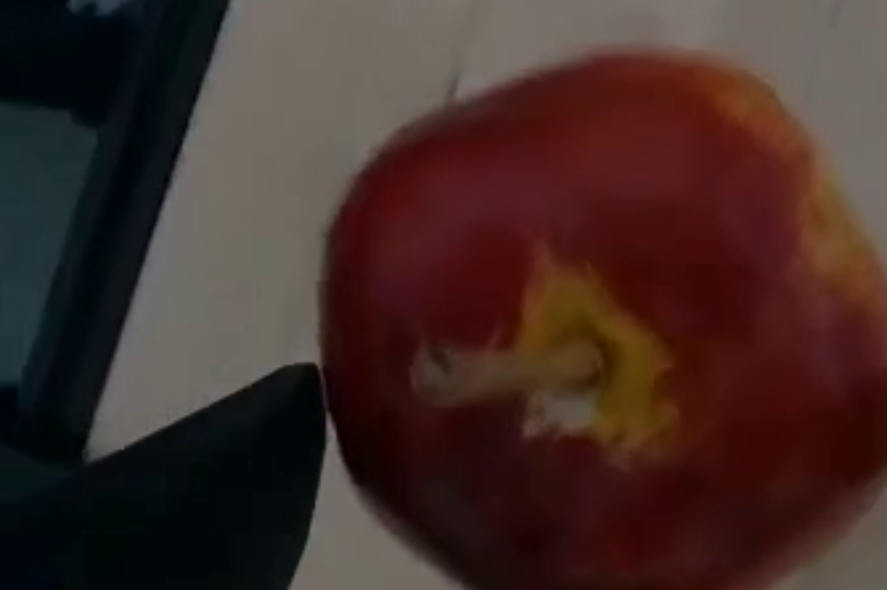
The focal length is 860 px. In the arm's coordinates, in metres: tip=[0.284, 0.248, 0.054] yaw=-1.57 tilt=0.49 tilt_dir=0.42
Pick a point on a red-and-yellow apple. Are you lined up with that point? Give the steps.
Red-and-yellow apple: at (607, 334)
Spot straight below the gripper: (638, 401)
Offset right in the image ≈ -0.001 m
Offset up in the image ≈ 0.008 m
Image right, in the arm's axes = (cos(yaw), sin(yaw)) = (cos(-1.57), sin(-1.57)) = (0.001, -1.000)
Image up, in the arm's axes = (-sin(yaw), cos(yaw)) = (1.000, 0.001)
Move = offset right × image right + offset up × image up = -0.001 × (0.001, -1.000) + 0.008 × (1.000, 0.001) = (0.008, 0.001) m
New position = tip + move = (0.284, 0.248) + (0.008, 0.001) = (0.292, 0.249) m
Length of the move = √(0.008² + 0.001²) = 0.008 m
Lined up (within 0.02 m)? 0.008 < 0.02, so yes
